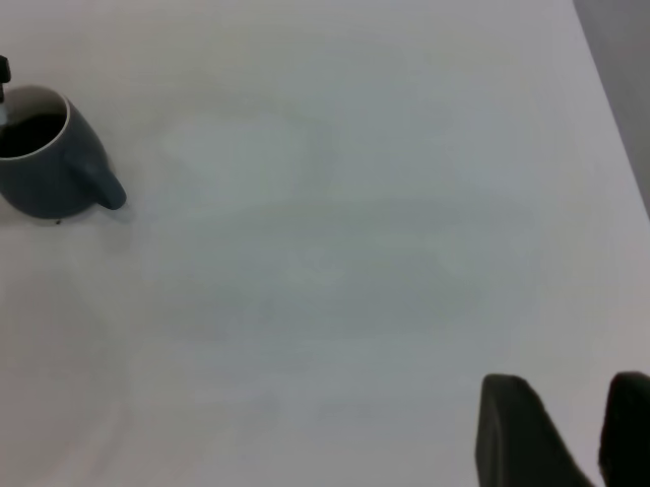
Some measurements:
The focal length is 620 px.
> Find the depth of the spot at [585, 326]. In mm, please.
500 mm
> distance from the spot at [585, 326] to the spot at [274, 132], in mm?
325 mm
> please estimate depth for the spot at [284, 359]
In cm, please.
48.6 cm
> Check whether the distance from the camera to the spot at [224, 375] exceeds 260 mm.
Yep
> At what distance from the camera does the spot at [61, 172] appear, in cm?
50.5 cm
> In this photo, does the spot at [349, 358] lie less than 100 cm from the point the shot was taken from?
Yep
